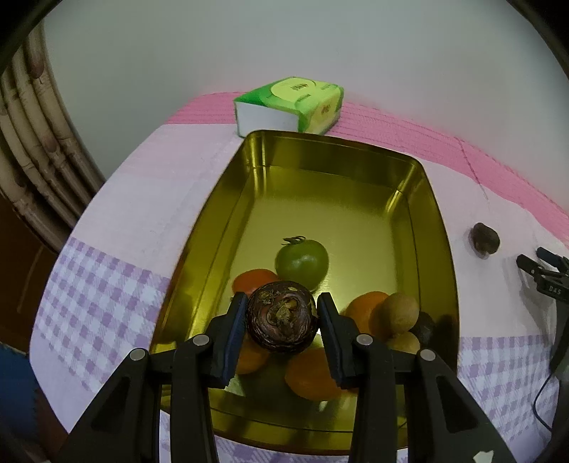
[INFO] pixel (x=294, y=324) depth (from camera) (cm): 10
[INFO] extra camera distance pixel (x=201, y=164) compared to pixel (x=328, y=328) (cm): 16
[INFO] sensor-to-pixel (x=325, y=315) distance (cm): 9
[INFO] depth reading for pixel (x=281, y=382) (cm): 13
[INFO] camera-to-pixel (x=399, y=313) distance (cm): 10
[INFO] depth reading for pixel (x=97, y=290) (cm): 16
